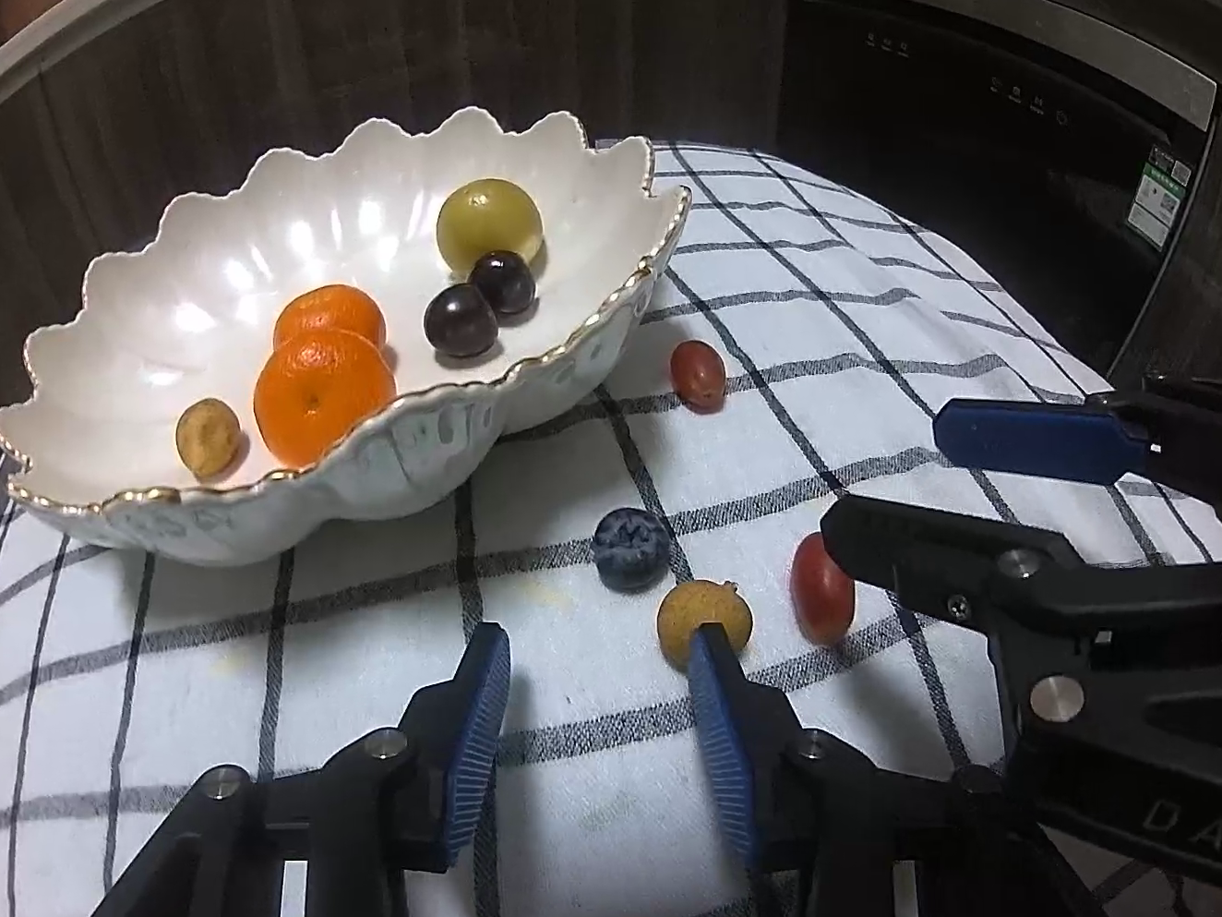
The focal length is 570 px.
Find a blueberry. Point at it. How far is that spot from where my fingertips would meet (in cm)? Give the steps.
Where the fingertips would meet: at (595, 643), depth ~ 13.1 cm
Blueberry: at (628, 547), depth ~ 14.8 cm
Ahead = object depth - fingertip depth = 14.8 - 13.1 = 1.7 cm
Right of the fingertips ~ 0.9 cm
Down from the fingertips ~ -2.1 cm
Straight-line distance = sqrt(ahead**2 + right**2 + down**2) = sqrt(1.7**2 + 0.9**2 + (-2.1)**2) = 2.8 cm
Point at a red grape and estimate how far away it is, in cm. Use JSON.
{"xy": [822, 586], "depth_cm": 13.6}
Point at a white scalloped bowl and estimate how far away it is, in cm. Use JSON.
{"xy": [144, 346], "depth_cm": 20.3}
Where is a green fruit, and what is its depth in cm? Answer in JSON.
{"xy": [487, 222], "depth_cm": 21.2}
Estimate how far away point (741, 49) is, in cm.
60.4
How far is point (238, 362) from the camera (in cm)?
22.0
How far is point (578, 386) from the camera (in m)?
0.151
